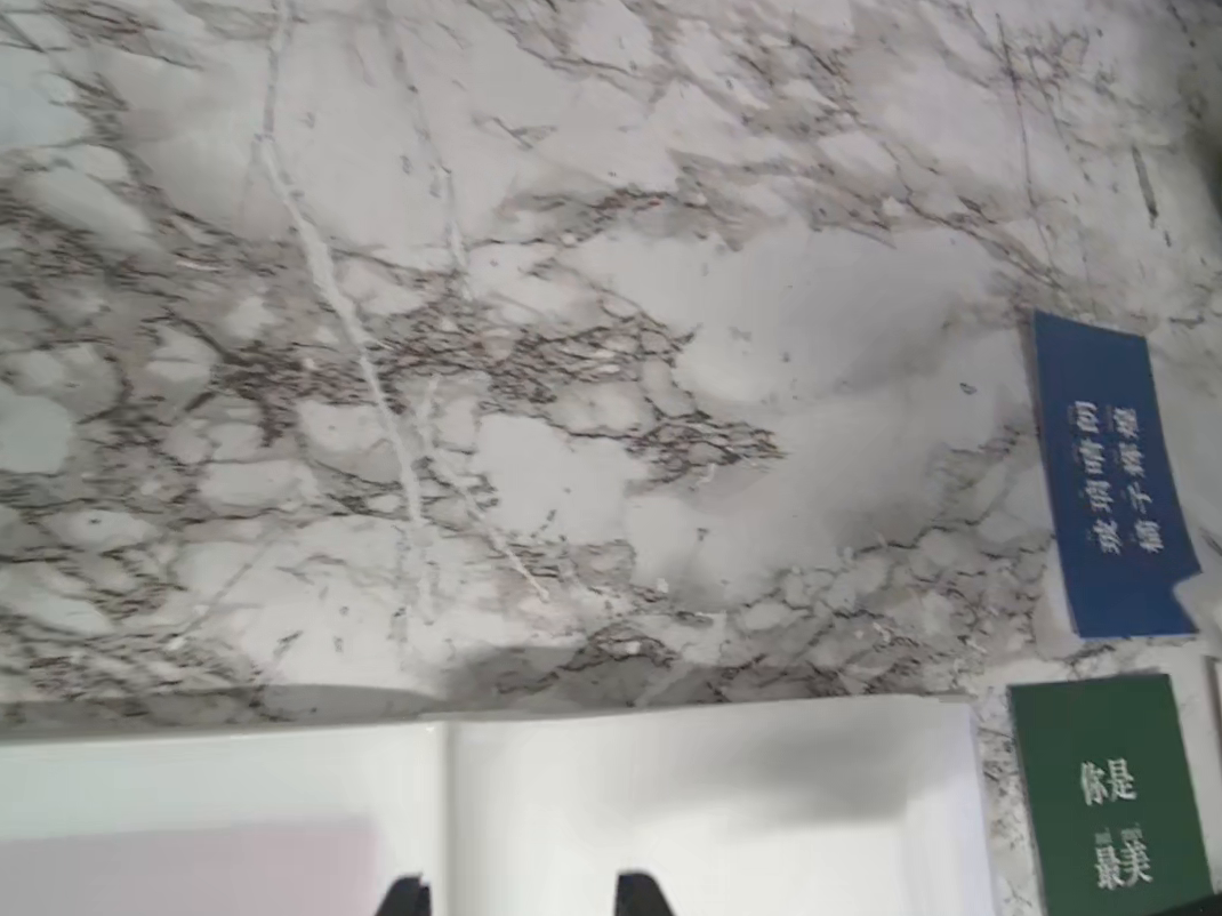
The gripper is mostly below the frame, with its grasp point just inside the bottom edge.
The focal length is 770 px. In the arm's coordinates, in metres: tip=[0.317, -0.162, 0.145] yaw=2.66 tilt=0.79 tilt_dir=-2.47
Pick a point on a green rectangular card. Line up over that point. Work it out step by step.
Green rectangular card: at (1122, 856)
Where the gripper would land: (340, 788)
Gap right in the picture ~ 0.318 m
Gap up in the picture ~ -0.040 m
Picture right, in the arm's axes = (cos(yaw), sin(yaw)) = (cos(2.66), sin(2.66)) = (-0.886, 0.463)
Picture up, in the arm's axes = (-sin(yaw), cos(yaw)) = (-0.463, -0.886)
Move = gap right * picture right + gap up * picture up = 0.318 * (-0.886, 0.463) + (-0.040) * (-0.463, -0.886) = (-0.263, 0.183) m
Goal = tip + move = (0.317, -0.162) + (-0.263, 0.183) = (0.054, 0.021) m
Length of the move = sqrt((-0.263)**2 + 0.183**2) = 0.320 m
Already lined up (within 0.02 m)? 0.320 >= 0.02, so no
